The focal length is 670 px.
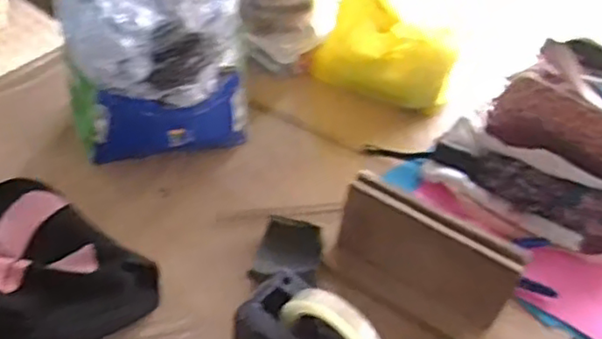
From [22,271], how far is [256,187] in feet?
1.049

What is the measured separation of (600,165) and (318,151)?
1.200 ft

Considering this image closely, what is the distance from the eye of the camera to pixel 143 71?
2.314ft

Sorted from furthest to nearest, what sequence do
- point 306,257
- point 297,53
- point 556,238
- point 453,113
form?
point 453,113 > point 297,53 > point 556,238 > point 306,257

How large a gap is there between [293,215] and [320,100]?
288 millimetres

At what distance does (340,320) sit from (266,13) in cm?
58.2

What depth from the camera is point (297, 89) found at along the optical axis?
107.7 centimetres

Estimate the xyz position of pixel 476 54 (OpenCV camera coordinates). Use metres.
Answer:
(0.287, -0.188, 1.103)

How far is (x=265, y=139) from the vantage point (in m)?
0.952

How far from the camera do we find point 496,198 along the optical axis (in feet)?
2.946

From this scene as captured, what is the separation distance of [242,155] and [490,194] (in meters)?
0.338

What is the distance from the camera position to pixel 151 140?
33.80 inches

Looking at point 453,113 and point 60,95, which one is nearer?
point 60,95

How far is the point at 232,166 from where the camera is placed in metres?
0.909

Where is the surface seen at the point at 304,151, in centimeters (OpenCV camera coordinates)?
(0.4, -2.6, 93.3)

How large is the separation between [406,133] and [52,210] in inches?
21.80

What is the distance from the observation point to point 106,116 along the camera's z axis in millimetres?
833

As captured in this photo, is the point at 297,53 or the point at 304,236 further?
the point at 297,53

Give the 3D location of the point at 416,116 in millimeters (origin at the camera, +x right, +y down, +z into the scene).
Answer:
(185, -84, 1075)

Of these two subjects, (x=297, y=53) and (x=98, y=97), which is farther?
(x=297, y=53)

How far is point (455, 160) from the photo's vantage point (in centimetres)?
93.4

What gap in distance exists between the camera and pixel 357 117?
106.7cm

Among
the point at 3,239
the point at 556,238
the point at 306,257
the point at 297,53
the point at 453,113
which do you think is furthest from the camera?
the point at 453,113
